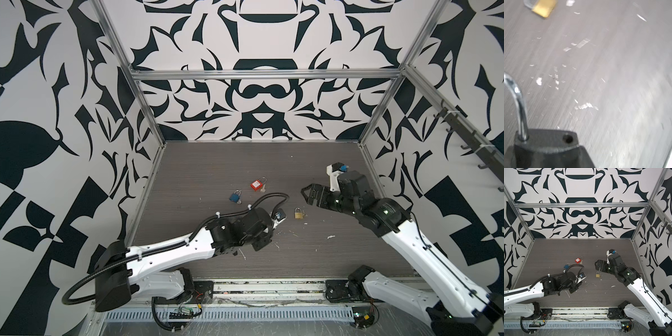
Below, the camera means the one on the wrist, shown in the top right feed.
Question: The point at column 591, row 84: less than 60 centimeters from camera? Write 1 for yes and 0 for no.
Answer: 1

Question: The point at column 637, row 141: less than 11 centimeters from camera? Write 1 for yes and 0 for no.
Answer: 0

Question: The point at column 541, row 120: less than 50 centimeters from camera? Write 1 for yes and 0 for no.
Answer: 1

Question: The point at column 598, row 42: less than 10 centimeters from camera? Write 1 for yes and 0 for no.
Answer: 0

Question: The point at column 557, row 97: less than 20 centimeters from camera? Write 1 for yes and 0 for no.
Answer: 0

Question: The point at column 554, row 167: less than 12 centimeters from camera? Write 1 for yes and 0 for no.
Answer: 1

